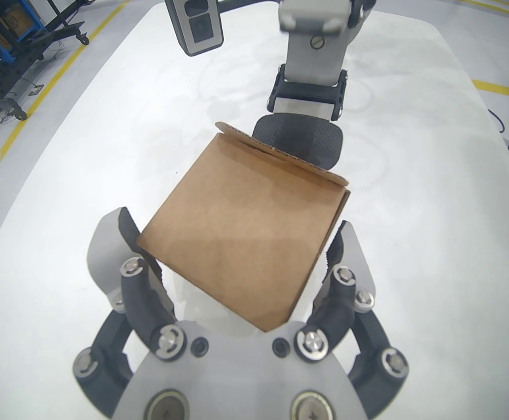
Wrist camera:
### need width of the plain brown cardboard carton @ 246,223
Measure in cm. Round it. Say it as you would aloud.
eight centimetres

